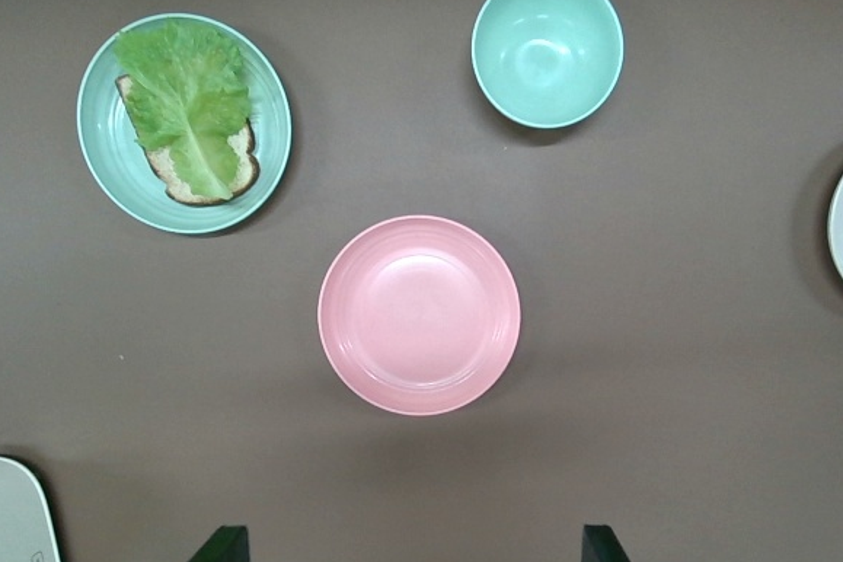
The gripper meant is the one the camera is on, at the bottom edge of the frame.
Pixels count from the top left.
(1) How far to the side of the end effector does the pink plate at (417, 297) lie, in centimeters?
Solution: 2.7cm left
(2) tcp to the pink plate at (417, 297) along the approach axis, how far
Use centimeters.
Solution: approximately 41.5cm
